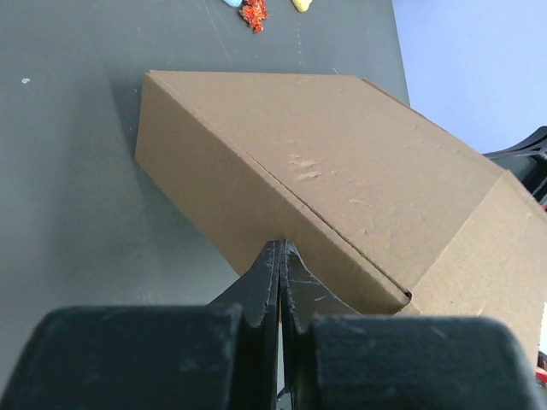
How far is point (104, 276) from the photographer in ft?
0.656

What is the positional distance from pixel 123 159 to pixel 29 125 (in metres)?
0.053

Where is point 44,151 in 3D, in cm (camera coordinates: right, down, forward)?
(-12.8, -3.0, 18.1)

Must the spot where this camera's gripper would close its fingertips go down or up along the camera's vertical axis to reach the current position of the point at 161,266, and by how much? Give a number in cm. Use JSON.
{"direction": "down", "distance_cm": 2.3}

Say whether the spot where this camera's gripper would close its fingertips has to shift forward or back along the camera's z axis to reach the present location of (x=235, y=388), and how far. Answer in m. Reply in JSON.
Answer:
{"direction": "back", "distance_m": 0.109}

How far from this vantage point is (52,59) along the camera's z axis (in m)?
0.188

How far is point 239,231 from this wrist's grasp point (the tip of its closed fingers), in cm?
2.7

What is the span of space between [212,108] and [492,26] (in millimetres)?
717

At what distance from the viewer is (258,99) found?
0.675 feet

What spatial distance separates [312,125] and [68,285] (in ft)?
0.552

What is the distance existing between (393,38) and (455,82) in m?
0.163

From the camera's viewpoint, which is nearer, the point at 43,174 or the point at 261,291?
the point at 261,291

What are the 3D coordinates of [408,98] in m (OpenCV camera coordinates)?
(0.278, -0.229, 0.709)

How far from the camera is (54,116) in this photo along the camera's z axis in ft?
0.611

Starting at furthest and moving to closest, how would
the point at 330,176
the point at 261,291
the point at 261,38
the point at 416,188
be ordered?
1. the point at 261,38
2. the point at 416,188
3. the point at 330,176
4. the point at 261,291

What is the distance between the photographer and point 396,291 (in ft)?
0.399

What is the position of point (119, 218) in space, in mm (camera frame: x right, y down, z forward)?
(-100, 8, 210)

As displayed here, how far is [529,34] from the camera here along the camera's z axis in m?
0.615

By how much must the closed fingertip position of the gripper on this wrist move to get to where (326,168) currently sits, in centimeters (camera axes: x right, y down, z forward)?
(2.4, -3.8, 2.1)

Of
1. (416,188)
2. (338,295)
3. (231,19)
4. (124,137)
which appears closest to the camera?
(338,295)

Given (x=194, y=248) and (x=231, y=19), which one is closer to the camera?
(x=194, y=248)

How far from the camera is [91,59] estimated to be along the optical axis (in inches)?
8.05

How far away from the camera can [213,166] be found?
0.543ft

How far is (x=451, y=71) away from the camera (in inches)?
27.44

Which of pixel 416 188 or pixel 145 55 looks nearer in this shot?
pixel 416 188

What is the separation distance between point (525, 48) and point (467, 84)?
4.24 inches

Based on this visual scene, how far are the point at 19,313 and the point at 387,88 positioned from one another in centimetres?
61.8
